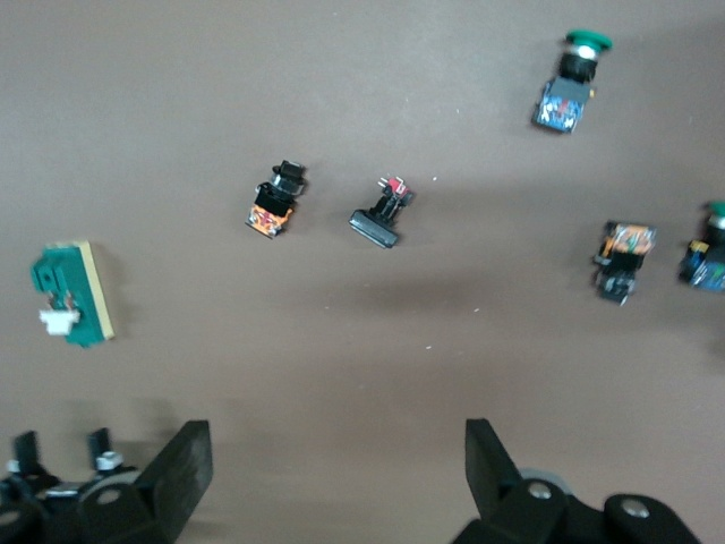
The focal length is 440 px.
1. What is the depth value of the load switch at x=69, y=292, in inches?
~19.3 in
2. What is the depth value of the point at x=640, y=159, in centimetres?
~40.1 cm
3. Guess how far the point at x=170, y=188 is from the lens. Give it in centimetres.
~47.7 cm
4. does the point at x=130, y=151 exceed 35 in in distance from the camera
No
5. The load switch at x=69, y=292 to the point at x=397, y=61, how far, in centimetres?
~43.3 cm
